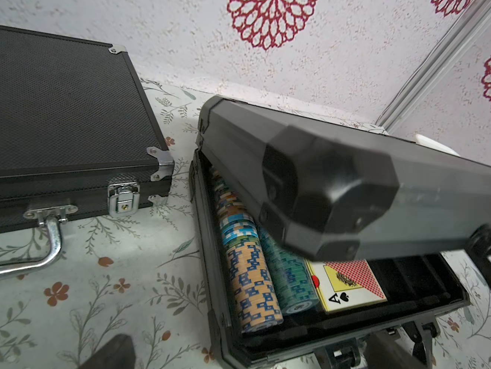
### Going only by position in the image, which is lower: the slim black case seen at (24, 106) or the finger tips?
In the image, the finger tips appear lower than the slim black case seen at (24, 106).

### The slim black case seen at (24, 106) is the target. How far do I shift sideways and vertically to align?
The sideways and vertical offset from the gripper's axis to the slim black case seen at (24, 106) is 197 millimeters left and 61 millimeters up.

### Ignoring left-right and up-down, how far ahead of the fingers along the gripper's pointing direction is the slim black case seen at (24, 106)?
The slim black case seen at (24, 106) lies ahead of the gripper tips, along the gripper axis, by 162 millimeters.

